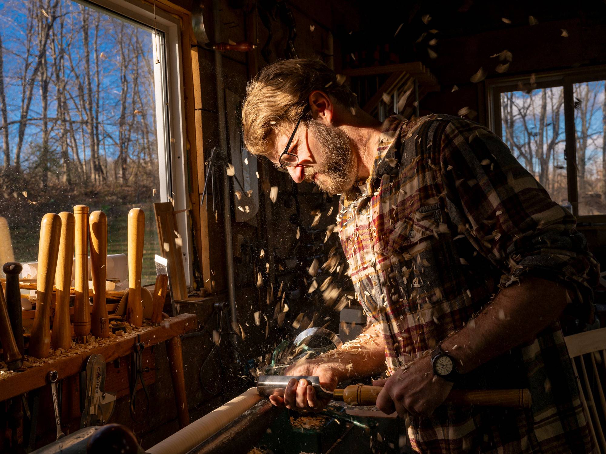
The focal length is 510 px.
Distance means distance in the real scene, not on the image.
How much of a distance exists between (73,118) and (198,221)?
79cm

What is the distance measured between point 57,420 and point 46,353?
0.56ft

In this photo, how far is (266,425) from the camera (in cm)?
106

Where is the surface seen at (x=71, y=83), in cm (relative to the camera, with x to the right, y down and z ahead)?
(-95, -59, 209)

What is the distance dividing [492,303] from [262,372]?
606 millimetres

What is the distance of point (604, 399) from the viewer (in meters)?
1.62

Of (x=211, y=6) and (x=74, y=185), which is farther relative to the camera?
(x=211, y=6)

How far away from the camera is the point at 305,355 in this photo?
1730 mm

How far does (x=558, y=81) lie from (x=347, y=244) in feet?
14.3

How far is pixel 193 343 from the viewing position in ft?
8.20

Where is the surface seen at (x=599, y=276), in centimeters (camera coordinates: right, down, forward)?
(61, 10, 104)

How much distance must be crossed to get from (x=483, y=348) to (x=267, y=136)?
2.95 ft

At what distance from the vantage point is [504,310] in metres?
1.03

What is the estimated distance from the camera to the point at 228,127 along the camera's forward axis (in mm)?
2771

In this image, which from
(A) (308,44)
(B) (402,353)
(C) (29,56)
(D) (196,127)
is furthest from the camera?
(A) (308,44)

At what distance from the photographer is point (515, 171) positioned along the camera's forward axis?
1.05m

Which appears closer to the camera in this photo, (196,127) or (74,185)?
(74,185)

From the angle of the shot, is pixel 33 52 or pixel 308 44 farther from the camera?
pixel 308 44

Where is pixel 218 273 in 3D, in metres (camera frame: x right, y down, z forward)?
(-0.46, 0.25, 2.75)

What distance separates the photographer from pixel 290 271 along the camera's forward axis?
3441mm

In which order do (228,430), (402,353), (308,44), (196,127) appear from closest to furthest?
(228,430)
(402,353)
(196,127)
(308,44)

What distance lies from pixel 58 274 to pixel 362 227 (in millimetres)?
841

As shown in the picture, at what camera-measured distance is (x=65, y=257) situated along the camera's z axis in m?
1.39
